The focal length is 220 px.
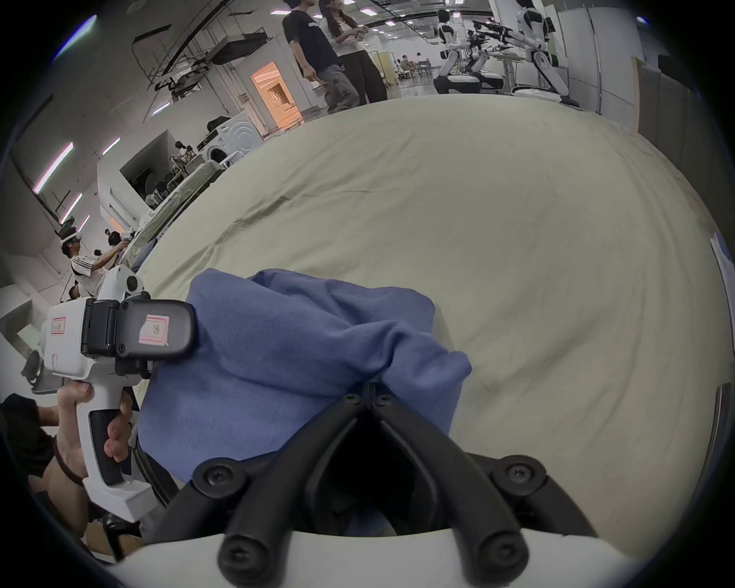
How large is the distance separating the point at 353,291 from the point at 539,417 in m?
0.13

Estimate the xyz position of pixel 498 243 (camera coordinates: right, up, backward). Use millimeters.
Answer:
(97, 37, -139)

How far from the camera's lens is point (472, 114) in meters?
0.33

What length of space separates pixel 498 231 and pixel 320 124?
0.85 m

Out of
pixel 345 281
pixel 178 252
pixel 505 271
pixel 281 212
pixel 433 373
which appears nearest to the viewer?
pixel 433 373

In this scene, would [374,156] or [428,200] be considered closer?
[428,200]

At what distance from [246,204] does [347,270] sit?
312mm

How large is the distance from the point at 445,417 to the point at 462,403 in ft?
0.05

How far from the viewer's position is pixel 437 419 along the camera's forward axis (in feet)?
0.26

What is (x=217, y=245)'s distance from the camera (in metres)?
0.28

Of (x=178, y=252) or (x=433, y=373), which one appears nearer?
(x=433, y=373)

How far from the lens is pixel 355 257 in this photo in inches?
6.81

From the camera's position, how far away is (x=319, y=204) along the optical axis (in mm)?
242

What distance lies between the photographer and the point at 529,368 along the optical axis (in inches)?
3.58

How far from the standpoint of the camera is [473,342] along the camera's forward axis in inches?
4.31

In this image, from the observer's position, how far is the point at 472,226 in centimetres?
15.5

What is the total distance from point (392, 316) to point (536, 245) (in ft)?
0.41

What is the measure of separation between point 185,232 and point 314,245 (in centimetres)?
53.5

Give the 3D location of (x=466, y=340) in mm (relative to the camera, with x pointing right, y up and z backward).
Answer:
(55, -26, -112)

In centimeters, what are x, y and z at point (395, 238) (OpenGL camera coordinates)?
(2.3, 4.5, -17.2)

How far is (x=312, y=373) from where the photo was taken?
0.317 feet

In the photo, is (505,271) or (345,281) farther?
(345,281)

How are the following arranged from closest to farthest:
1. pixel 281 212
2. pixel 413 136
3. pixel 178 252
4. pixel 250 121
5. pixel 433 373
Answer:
1. pixel 433 373
2. pixel 281 212
3. pixel 413 136
4. pixel 178 252
5. pixel 250 121
